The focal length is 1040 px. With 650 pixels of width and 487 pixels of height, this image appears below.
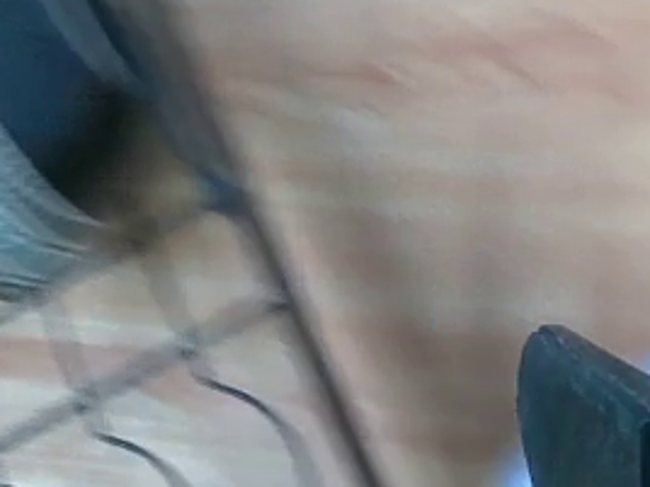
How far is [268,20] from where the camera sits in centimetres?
34.1

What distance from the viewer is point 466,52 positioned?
0.324 meters

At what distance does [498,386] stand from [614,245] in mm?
52

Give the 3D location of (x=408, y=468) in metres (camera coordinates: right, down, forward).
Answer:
(0.023, 0.064, 0.302)

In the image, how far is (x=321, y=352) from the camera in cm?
30.4

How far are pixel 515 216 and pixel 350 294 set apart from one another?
0.054 metres

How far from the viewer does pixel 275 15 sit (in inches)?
13.42

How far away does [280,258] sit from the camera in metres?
0.322

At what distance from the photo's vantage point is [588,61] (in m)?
0.315

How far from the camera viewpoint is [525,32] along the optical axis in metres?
0.321

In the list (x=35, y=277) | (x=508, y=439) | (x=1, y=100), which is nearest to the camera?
(x=1, y=100)

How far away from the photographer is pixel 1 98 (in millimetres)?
244

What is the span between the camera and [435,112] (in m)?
0.322

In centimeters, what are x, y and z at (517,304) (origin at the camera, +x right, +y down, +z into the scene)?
(5.5, 1.7, 30.5)

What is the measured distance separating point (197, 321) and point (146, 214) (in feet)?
0.120

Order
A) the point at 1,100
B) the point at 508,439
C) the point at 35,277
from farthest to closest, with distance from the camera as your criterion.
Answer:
the point at 508,439 > the point at 35,277 > the point at 1,100

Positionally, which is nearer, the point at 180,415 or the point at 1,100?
the point at 1,100

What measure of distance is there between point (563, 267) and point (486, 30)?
0.078 meters

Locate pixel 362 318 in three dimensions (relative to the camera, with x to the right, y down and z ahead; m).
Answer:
(0.011, 0.022, 0.314)

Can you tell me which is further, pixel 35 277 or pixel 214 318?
pixel 214 318

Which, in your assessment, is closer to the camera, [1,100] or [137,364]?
[1,100]

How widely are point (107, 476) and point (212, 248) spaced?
2.96 inches

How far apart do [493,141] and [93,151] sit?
0.121 metres
